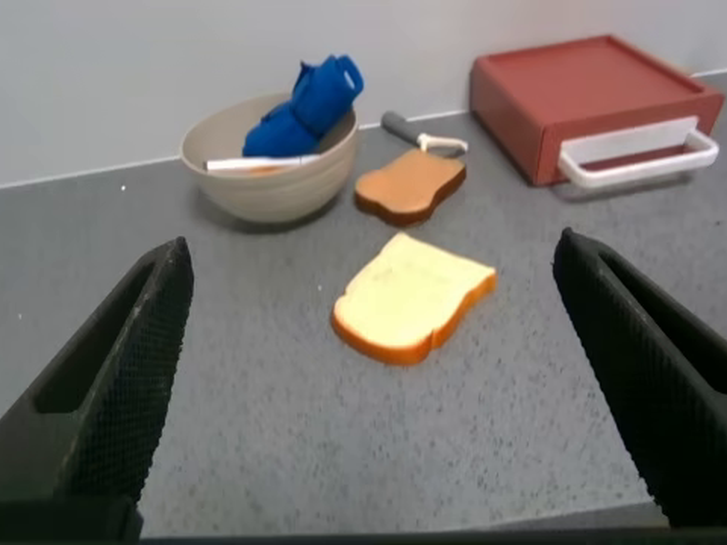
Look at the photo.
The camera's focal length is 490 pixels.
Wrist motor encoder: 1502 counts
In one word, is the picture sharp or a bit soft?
Soft
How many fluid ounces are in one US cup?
One US cup holds 8 US fluid ounces.
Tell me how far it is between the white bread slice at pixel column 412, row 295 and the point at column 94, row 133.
My estimate is 540mm.
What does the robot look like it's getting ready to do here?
Probably pick something up
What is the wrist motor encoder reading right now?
1502 counts
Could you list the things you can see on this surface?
There are two bread slices, a bowl holding a blue item and a white stick-like item, a grey-handled utensil, and a red box with a white handle.
